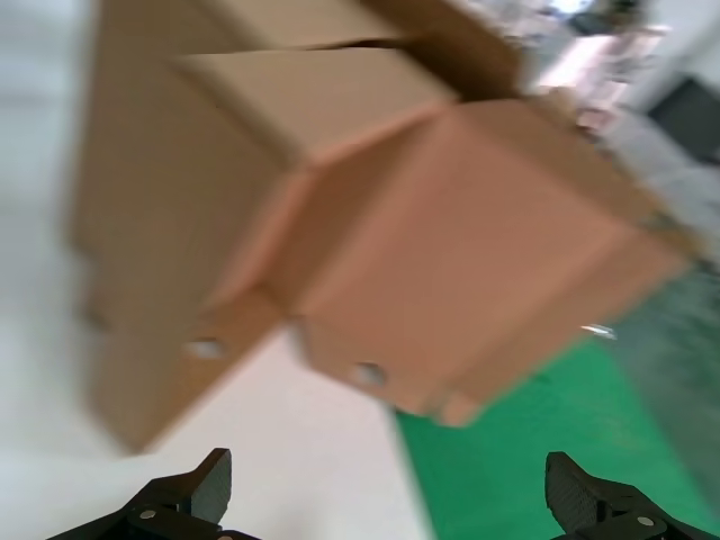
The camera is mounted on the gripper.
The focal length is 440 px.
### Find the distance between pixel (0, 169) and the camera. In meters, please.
around 0.332m

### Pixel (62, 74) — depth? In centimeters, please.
around 42.9cm

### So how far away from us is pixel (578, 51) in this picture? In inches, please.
around 99.1in

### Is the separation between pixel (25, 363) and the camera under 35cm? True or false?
true

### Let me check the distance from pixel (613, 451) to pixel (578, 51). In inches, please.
around 102.2in

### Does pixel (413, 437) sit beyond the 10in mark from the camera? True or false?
true

